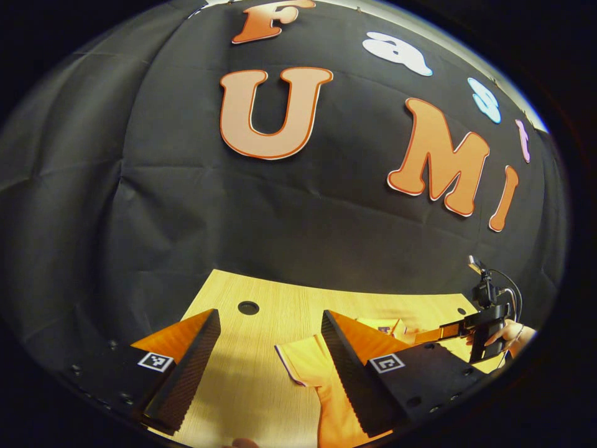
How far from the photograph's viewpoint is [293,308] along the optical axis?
0.356m

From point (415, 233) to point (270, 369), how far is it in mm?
457

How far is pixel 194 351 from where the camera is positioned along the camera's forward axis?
7.2cm

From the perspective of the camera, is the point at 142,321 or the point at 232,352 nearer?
the point at 232,352

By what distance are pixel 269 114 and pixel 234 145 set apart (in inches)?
4.26

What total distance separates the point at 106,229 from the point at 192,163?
0.363 metres

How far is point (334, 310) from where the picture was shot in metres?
0.375

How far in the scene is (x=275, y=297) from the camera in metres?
0.378

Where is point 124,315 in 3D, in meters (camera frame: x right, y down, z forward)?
(-0.589, 0.363, 0.414)

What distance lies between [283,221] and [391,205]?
24.9 cm

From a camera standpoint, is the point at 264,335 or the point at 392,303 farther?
the point at 392,303

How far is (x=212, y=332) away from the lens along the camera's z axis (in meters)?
0.111

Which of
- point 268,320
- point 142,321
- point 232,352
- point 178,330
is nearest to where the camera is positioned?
point 178,330

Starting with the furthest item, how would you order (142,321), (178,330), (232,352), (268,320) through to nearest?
(142,321) > (268,320) > (232,352) > (178,330)

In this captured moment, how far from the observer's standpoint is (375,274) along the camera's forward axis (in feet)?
1.558

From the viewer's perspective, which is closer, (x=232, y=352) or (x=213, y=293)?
(x=232, y=352)

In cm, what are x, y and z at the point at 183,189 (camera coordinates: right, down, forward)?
(-26.5, -9.4, 40.2)

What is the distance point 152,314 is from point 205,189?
47.3cm

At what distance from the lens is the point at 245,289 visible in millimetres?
382

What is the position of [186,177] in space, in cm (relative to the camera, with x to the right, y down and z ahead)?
(-25.3, -12.4, 39.4)

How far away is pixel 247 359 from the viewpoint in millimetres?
219

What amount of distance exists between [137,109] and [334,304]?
744mm

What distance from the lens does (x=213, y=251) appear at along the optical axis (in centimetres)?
46.2
